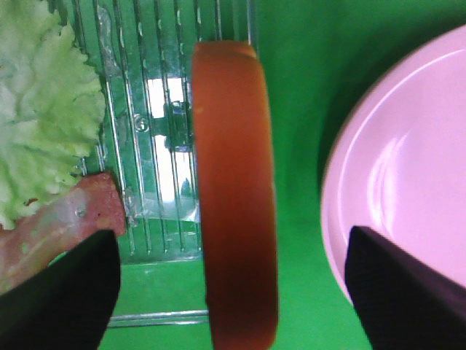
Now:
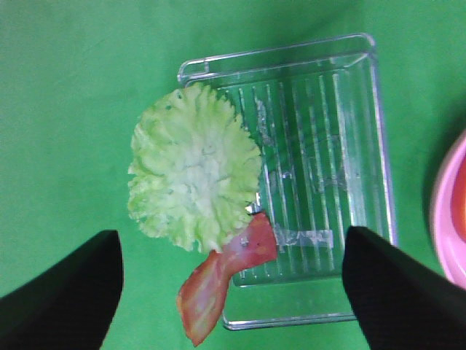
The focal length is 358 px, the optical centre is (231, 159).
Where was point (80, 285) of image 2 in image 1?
on the gripper
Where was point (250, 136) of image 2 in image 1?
[87, 62]
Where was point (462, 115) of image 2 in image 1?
[377, 59]
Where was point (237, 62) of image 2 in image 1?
out of view
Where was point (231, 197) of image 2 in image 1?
[43, 149]
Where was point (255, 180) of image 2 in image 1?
[94, 126]
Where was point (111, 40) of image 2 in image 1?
out of view
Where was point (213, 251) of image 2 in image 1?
[1, 225]
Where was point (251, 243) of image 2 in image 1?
[89, 213]
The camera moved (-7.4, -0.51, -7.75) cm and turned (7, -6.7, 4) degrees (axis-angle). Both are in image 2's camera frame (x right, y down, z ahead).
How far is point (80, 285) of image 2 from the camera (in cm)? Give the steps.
Same point in image 1: it moves with the camera, so can't triangulate
Depth ≈ 9.0 cm
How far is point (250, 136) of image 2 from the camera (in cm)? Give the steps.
Same point in image 1: (87, 62)
Lens distortion: small
Corrected for the turn = (87, 62) rotated by (-7, 6.7, -4) degrees = (132, 119)
Shift in x = 132 − 250 = -118 px
Pixels from centre = 132 − 231 = -99 px
Depth = (focal length × move right − pixels from centre × move ahead) / shift = (358 × (-7.4) − (-99) × (-7.75)) / (-118) = (-2649.2 − 767.25) / (-118) = -3416.45 / (-118) = 29.0 cm
